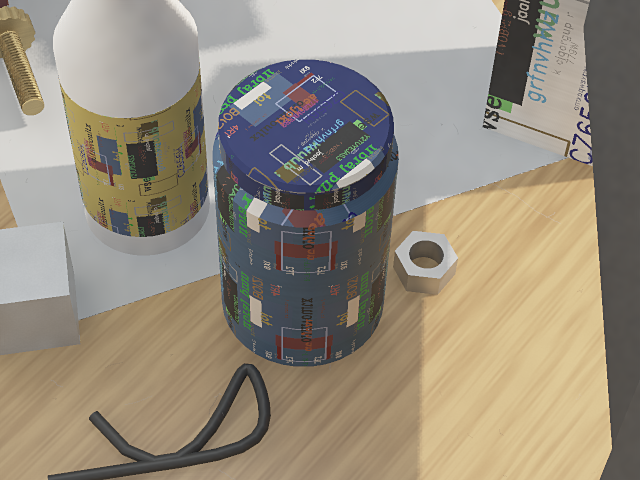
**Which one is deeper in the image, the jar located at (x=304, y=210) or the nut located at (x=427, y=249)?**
nut

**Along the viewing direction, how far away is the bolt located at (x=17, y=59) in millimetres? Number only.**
705

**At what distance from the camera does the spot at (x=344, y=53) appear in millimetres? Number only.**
740

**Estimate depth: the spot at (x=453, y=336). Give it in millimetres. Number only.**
636

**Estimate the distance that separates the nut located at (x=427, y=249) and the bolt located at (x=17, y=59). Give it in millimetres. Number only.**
231

